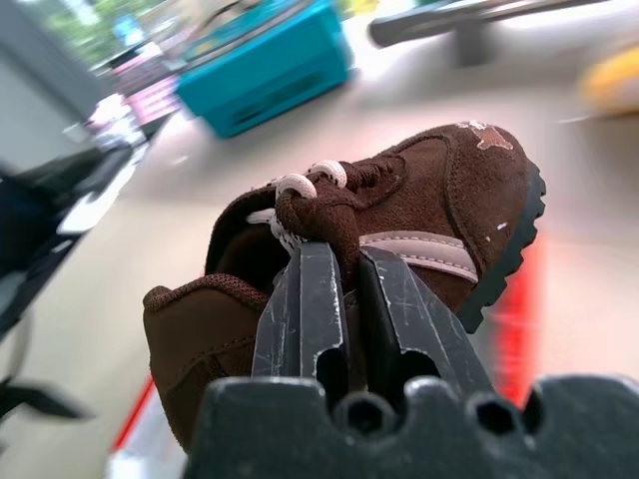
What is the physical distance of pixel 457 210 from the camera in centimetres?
13.0

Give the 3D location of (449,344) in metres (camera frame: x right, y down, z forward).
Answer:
(0.023, 0.018, 0.066)

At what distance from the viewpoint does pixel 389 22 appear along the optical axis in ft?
1.30

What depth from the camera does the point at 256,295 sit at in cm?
11.8

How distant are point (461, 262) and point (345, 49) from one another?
1.339 feet

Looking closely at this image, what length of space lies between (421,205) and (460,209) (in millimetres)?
13

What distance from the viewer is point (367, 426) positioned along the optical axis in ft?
0.20

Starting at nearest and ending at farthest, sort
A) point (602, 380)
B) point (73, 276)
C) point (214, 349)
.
point (602, 380) < point (214, 349) < point (73, 276)

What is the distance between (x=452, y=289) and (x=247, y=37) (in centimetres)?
43.5

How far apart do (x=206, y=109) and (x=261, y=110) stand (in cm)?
6.8

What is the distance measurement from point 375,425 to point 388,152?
0.12 metres

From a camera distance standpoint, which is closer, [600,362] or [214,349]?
[214,349]

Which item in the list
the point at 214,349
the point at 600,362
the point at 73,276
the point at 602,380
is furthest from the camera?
the point at 73,276

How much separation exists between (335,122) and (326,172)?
31.3cm

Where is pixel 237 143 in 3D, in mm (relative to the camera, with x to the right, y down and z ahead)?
(-100, -123, 509)

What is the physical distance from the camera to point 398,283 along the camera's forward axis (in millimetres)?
80

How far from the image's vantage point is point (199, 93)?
0.47m

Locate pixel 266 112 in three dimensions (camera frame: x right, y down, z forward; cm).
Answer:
(-6.2, -16.1, 50.1)

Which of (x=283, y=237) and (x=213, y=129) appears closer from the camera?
(x=283, y=237)

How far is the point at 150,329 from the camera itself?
137 mm

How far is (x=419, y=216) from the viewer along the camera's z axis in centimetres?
12.9

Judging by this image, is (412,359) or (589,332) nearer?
(412,359)

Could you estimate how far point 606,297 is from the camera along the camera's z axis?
0.21m
